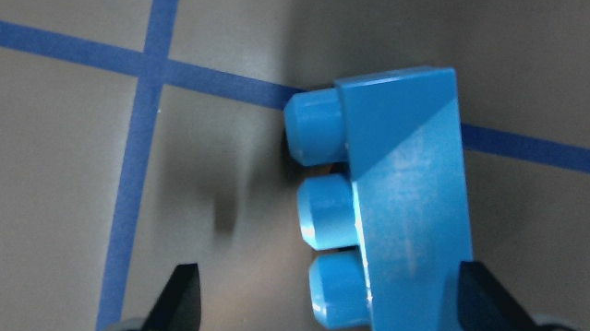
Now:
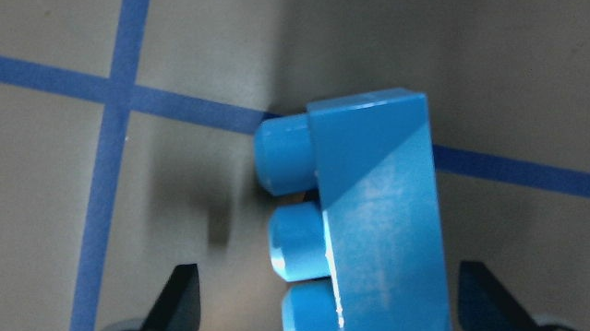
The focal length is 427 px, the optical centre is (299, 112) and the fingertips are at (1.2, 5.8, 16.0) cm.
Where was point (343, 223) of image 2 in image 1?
[373, 193]
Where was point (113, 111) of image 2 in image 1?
[146, 83]
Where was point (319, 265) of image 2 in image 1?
[348, 234]
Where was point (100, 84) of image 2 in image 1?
[134, 57]
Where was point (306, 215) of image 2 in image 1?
[335, 185]
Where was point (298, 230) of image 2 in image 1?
[328, 200]
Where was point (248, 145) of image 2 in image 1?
[276, 119]
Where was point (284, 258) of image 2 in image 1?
[314, 227]
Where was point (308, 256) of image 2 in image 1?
[337, 226]
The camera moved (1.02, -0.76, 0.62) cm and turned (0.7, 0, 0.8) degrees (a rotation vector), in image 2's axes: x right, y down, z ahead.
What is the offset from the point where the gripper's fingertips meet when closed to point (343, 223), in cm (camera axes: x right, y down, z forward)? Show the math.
In image 1: (373, 193)
Lens distortion: small
Corrected for the turn = (373, 193) rotated by (-0.7, 0, -0.8) degrees = (374, 197)
Shift in x = 374 - 343 = 31 px
Pixels from centre = 374 - 299 = 75 px
Depth = (focal length * move right - pixels from centre * move ahead) / shift = (427 * 1.02 - 75 * 0.62) / 31 = (435.54 - 46.5) / 31 = 389.04 / 31 = 12.5 cm
Right of the camera = (x - centre x) * depth / focal length = (343 - 299) * 12.5 / 427 = 1.3 cm
Down from the camera = (y - centre y) * depth / focal length = (223 - 112) * 12.5 / 427 = 3.2 cm
From the fingertips = (right, down, depth) - fingertips = (1.3, 3.2, 12.5) - (1.2, 5.8, 16.0) = (0.1, -2.6, -3.5) cm
Is that point where the fingertips would close? no
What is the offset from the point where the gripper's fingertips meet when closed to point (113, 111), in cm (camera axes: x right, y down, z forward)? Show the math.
In image 1: (146, 83)
Lens distortion: small
Corrected for the turn = (146, 83) rotated by (-0.7, 0, -0.8) degrees = (146, 90)
Shift in x = 146 - 113 = 33 px
Pixels from centre = 146 - 299 = -153 px
Depth = (focal length * move right - pixels from centre * move ahead) / shift = (427 * 1.02 - (-153) * 0.62) / 33 = (435.54 - (-94.86)) / 33 = 530.4 / 33 = 16.1 cm
Right of the camera = (x - centre x) * depth / focal length = (113 - 299) * 16.1 / 427 = -7.0 cm
Down from the camera = (y - centre y) * depth / focal length = (111 - 112) * 16.1 / 427 = 0.0 cm
From the fingertips = (right, down, depth) - fingertips = (-7.0, 0.0, 16.1) - (1.2, 5.8, 16.0) = (-8.2, -5.8, 0.1) cm
Is that point where the fingertips would close? no
